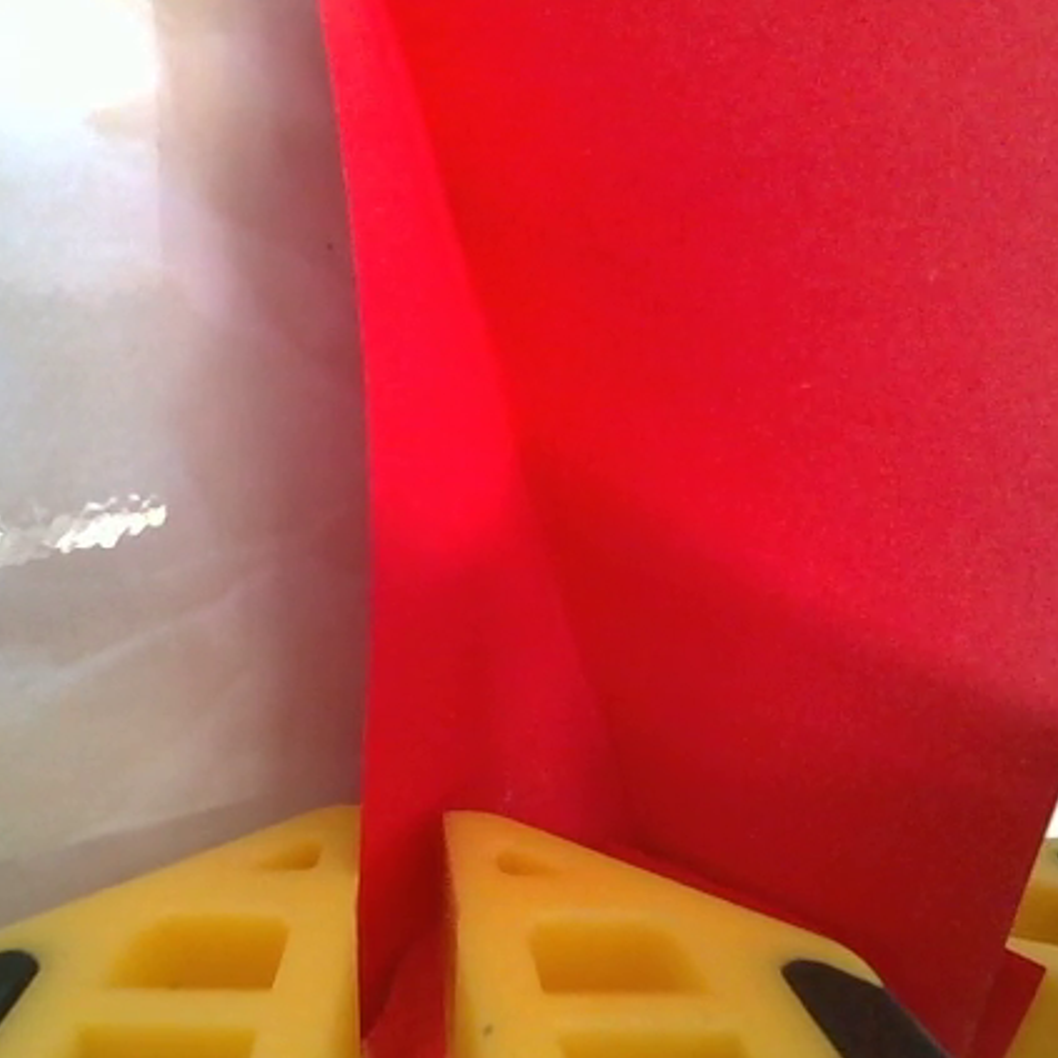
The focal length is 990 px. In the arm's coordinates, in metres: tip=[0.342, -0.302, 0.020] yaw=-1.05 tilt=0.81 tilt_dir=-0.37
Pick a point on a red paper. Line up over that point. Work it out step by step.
Red paper: at (789, 268)
Spot straight below the gripper: (412, 855)
Gap right in the image ≈ 0.015 m
Gap up in the image ≈ 0.052 m
Image right, in the arm's axes = (cos(yaw), sin(yaw)) = (cos(-1.05), sin(-1.05)) = (0.498, -0.867)
Image up, in the arm's axes = (-sin(yaw), cos(yaw)) = (0.867, 0.498)
Move = gap right × image right + gap up × image up = 0.015 × (0.498, -0.867) + 0.052 × (0.867, 0.498) = (0.053, 0.013) m
Goal = tip + move = (0.342, -0.302) + (0.053, 0.013) = (0.395, -0.289) m
Length of the move = √(0.053² + 0.013²) = 0.055 m
Lined up already (within 0.02 m)? 0.055 ≥ 0.02, so no
